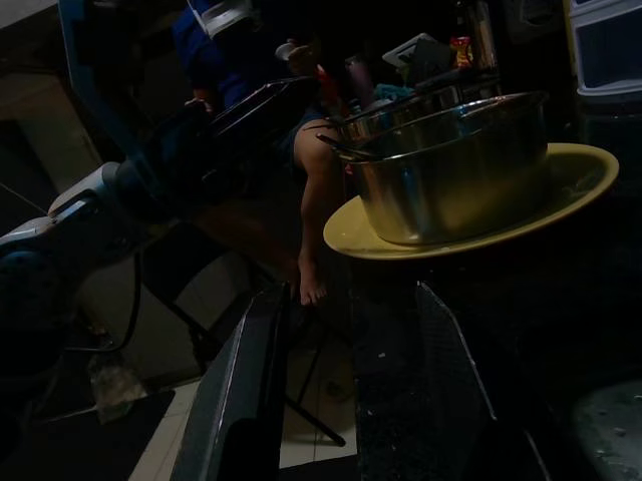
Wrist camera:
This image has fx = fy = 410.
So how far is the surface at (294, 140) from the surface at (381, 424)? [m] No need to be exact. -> Approximately 0.94 meters
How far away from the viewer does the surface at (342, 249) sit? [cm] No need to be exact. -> Approximately 29 centimeters
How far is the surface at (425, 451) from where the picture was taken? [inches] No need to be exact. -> Approximately 5 inches
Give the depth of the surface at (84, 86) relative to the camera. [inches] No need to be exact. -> Approximately 9 inches
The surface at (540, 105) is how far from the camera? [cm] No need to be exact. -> Approximately 25 centimeters
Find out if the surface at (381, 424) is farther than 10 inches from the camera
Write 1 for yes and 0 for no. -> 0
